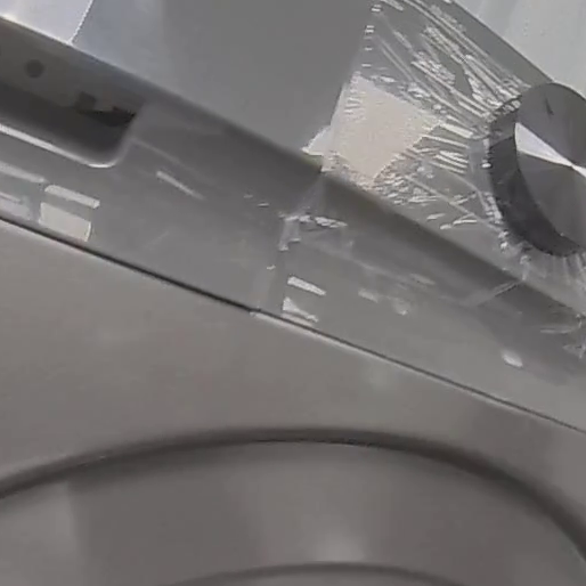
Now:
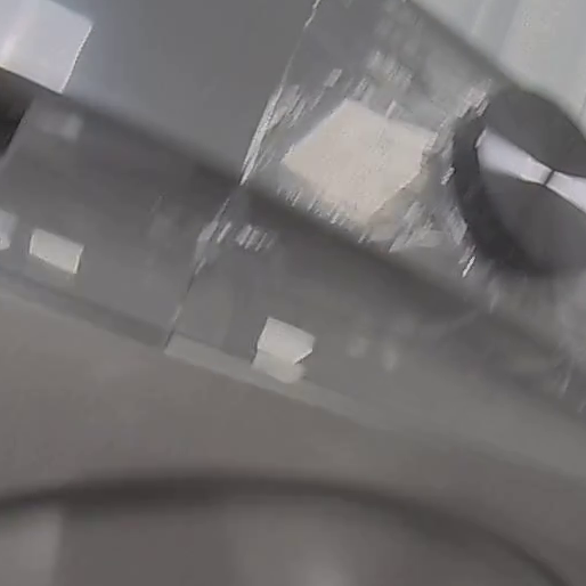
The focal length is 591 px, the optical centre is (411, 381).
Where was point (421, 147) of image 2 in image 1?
[464, 138]
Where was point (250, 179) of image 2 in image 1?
[328, 171]
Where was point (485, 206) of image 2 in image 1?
[519, 189]
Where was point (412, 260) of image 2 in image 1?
[457, 238]
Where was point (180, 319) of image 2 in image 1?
[261, 297]
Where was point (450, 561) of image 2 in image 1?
[484, 510]
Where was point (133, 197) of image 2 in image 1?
[216, 187]
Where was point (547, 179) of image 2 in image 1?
[573, 163]
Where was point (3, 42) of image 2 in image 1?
[97, 47]
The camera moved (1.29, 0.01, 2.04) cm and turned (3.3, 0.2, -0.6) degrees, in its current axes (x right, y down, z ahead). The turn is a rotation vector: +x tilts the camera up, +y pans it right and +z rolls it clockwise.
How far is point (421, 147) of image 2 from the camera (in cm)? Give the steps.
Match in image 1: (464, 138)
Lens distortion: too large to triangulate
Depth by eye ≈ 15.8 cm
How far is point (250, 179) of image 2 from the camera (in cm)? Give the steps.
Match in image 1: (328, 171)
Lens distortion: too large to triangulate
Depth by eye ≈ 12.8 cm
